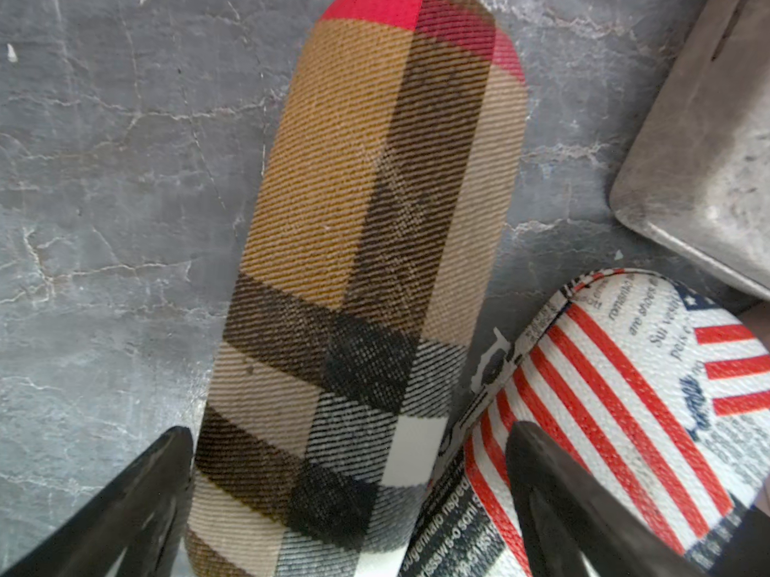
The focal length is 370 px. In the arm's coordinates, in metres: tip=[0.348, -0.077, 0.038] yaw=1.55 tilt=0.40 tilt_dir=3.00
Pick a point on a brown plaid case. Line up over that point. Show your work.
Brown plaid case: at (367, 271)
Spot straight below the gripper: (350, 452)
Offset right in the image ≈ 0.003 m
Offset up in the image ≈ 0.046 m
Image right, in the arm's axes = (cos(yaw), sin(yaw)) = (cos(1.55), sin(1.55)) = (0.021, 1.000)
Image up, in the arm's axes = (-sin(yaw), cos(yaw)) = (-1.000, 0.021)
Move = offset right × image right + offset up × image up = 0.003 × (0.021, 1.000) + 0.046 × (-1.000, 0.021) = (-0.046, 0.004) m
New position = tip + move = (0.348, -0.077) + (-0.046, 0.004) = (0.302, -0.073) m
Length of the move = √((-0.046)² + 0.004²) = 0.046 m
Lined up already (within 0.02 m)? 0.046 ≥ 0.02, so no
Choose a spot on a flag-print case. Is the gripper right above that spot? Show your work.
Flag-print case: at (625, 385)
Spot straight below the gripper: (350, 452)
Offset right in the image ≈ 0.069 m
Offset up in the image ≈ 0.016 m
Image right, in the arm's axes = (cos(yaw), sin(yaw)) = (cos(1.55), sin(1.55)) = (0.021, 1.000)
Image up, in the arm's axes = (-sin(yaw), cos(yaw)) = (-1.000, 0.021)
Move = offset right × image right + offset up × image up = 0.069 × (0.021, 1.000) + 0.016 × (-1.000, 0.021) = (-0.015, 0.069) m
New position = tip + move = (0.348, -0.077) + (-0.015, 0.069) = (0.333, -0.008) m
Length of the move = √((-0.015)² + 0.069²) = 0.071 m
Lined up (within 0.02 m)? 0.071 ≥ 0.02, so no
